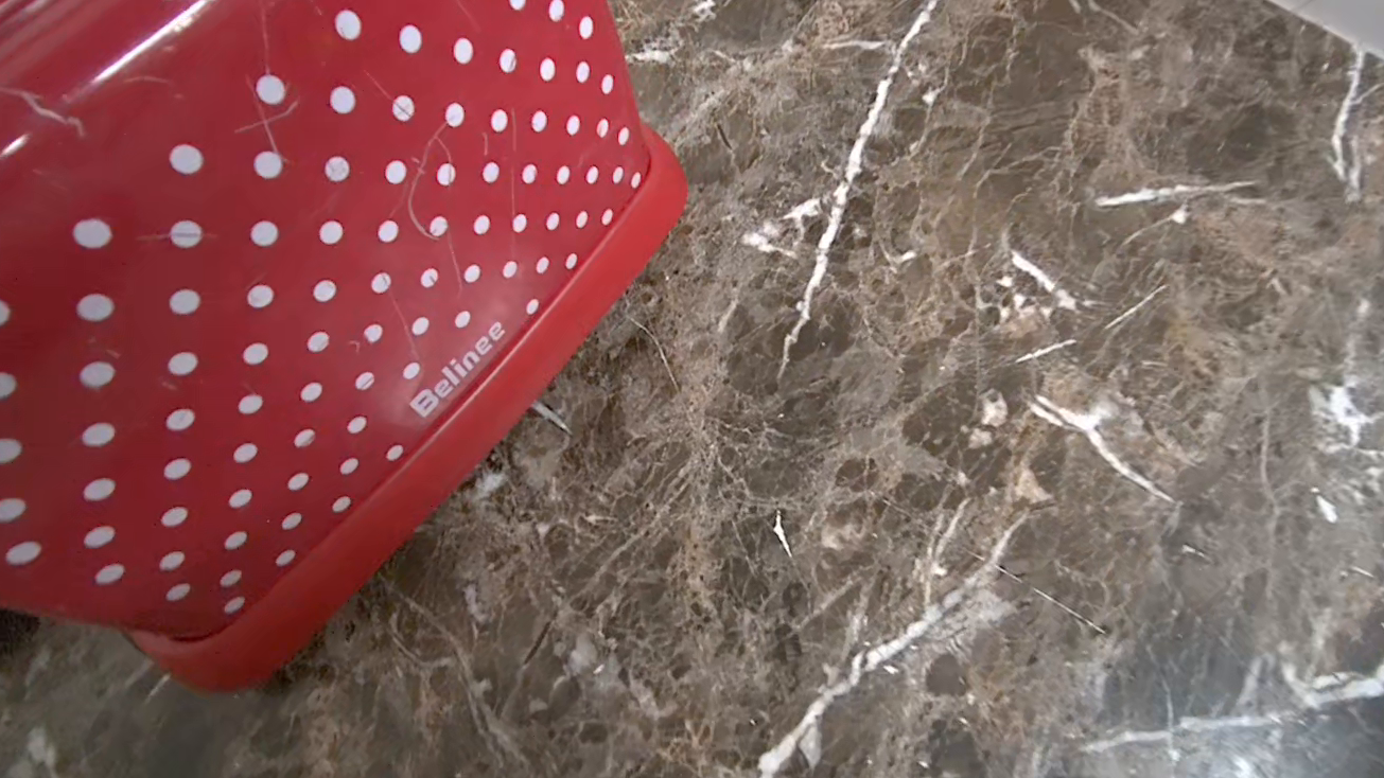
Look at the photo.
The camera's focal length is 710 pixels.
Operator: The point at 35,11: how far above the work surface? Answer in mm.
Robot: 192mm
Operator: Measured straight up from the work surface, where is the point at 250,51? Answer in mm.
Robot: 173mm
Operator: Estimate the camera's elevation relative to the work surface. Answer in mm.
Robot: 300mm
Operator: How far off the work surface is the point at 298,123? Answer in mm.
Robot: 157mm
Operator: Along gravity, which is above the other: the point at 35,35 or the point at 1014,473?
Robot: The point at 35,35
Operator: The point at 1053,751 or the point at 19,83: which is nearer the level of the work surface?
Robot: The point at 1053,751
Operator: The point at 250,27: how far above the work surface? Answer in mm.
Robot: 177mm
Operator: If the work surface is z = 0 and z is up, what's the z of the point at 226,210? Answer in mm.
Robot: 152mm
